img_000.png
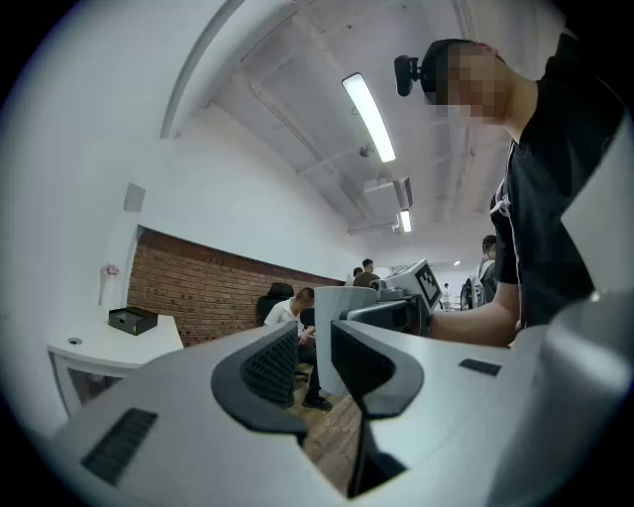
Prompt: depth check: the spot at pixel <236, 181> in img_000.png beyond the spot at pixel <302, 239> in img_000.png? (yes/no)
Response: No

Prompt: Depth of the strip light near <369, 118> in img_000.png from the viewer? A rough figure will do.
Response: In camera coordinates, the strip light near <369, 118> in img_000.png has a depth of 1.2 metres.

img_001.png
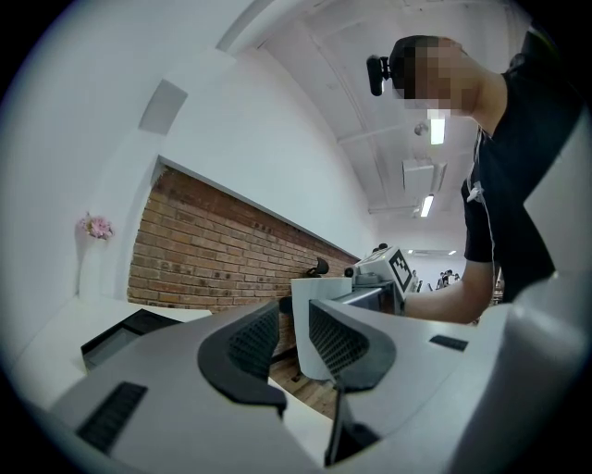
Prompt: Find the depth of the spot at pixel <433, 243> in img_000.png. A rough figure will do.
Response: The range from the camera to the spot at pixel <433, 243> in img_000.png is 3.7 metres.

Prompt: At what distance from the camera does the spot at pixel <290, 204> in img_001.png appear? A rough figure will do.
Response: The distance from the camera to the spot at pixel <290, 204> in img_001.png is 1.1 metres.

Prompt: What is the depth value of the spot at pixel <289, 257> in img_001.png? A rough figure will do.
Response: The photo places the spot at pixel <289, 257> in img_001.png at a depth of 1.3 metres.

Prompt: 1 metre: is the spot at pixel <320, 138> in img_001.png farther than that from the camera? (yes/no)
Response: Yes

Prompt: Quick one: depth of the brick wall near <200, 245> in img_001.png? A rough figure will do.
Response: The range from the camera to the brick wall near <200, 245> in img_001.png is 0.7 metres.

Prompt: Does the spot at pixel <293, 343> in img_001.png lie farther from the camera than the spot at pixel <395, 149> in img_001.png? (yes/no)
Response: No

